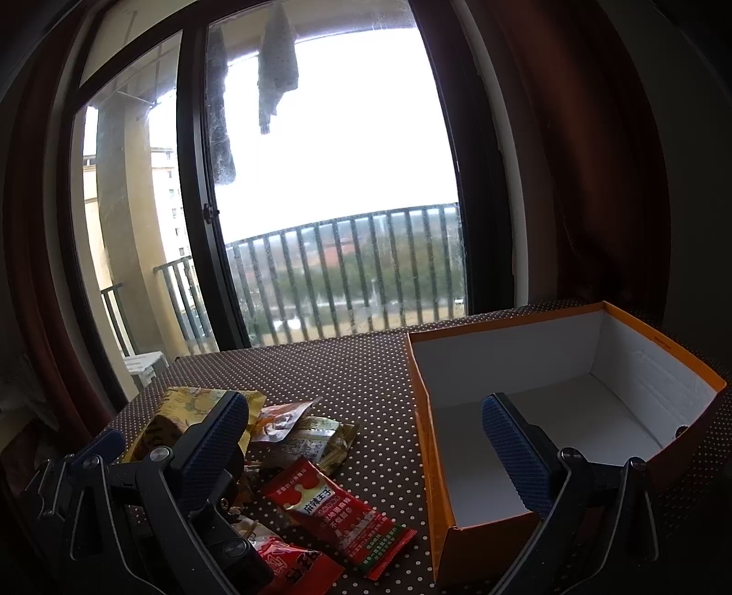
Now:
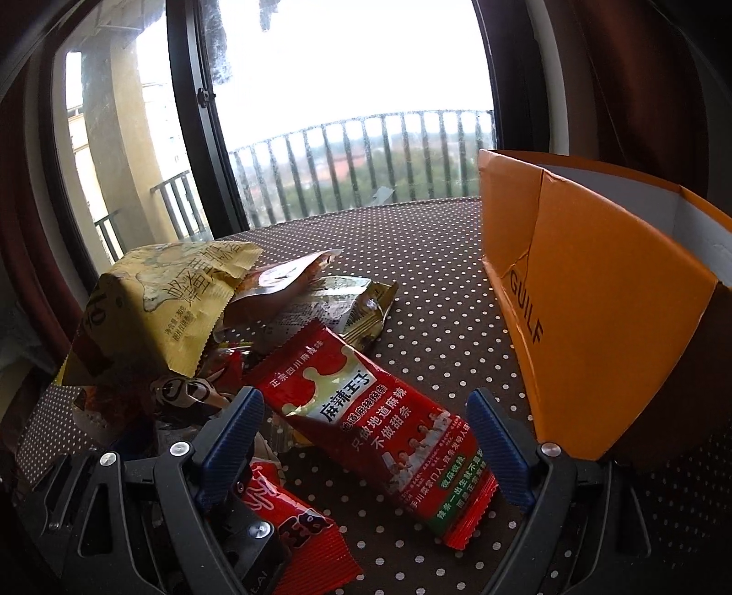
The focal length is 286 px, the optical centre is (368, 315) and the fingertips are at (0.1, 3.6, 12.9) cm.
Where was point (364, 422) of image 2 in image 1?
[326, 514]
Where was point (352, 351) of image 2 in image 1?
[323, 476]
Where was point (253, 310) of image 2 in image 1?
[261, 443]
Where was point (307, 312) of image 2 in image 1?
[297, 446]
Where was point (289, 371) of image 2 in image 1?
[287, 486]
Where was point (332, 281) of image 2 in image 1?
[314, 422]
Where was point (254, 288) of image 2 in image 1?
[263, 433]
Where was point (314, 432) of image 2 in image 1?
[300, 518]
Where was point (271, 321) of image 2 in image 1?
[274, 449]
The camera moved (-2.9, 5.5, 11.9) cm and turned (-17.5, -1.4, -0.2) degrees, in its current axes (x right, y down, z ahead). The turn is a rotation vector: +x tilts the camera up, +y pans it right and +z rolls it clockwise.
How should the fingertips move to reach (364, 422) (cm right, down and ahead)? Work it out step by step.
Match in image 1: (326, 514)
Lens distortion: too large to triangulate
Depth ≈ 12.4 cm
Right of the camera ≈ -0.2 cm
Down from the camera ≈ 4.9 cm
Offset = (right, down, depth) − fingertips = (-0.2, 4.9, 12.4) − (0.1, 3.6, 12.9) = (-0.3, 1.3, -0.5) cm
Would the fingertips close on that exact spot? maybe
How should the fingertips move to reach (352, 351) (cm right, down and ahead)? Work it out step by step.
Match in image 1: (323, 476)
Lens distortion: too large to triangulate
Depth ≈ 15.9 cm
Right of the camera = (x − centre x) × depth / focal length = (352 − 368) × 15.9 / 286 = -0.9 cm
Down from the camera = (y − centre y) × depth / focal length = (351 − 315) × 15.9 / 286 = 2.0 cm
Offset = (right, down, depth) − fingertips = (-0.9, 2.0, 15.9) − (0.1, 3.6, 12.9) = (-1.0, -1.6, 3.0) cm
Would the fingertips close on that exact spot? no
